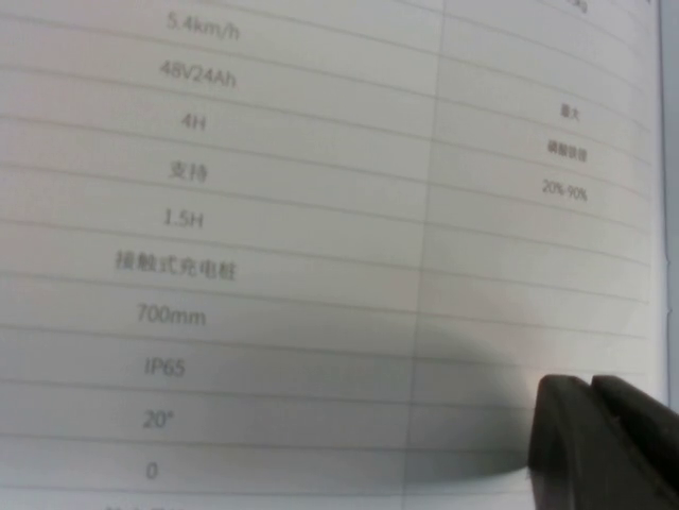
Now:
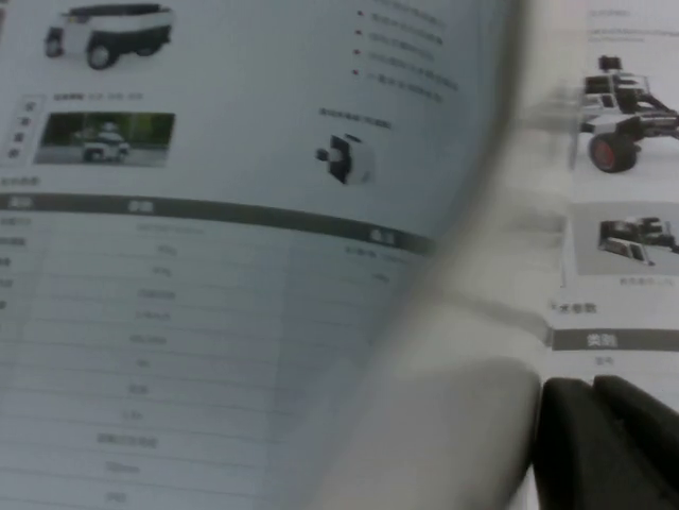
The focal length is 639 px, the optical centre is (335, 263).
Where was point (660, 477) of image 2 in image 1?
on the gripper
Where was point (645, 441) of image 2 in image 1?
on the gripper
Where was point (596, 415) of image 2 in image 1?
on the gripper
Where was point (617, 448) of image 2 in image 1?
on the gripper
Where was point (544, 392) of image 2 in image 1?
on the gripper
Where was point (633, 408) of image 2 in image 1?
on the gripper
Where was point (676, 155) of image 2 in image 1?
out of view
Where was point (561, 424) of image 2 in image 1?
on the gripper
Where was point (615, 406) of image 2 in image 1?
on the gripper
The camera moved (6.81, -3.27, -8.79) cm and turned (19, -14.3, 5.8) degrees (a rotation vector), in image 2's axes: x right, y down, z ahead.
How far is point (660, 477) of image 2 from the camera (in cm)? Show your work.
Same point in image 1: it moves with the camera, so can't triangulate
Depth by eye ≈ 7.9 cm
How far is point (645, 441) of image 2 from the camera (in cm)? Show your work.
Same point in image 1: it moves with the camera, so can't triangulate
Depth by eye ≈ 8.8 cm
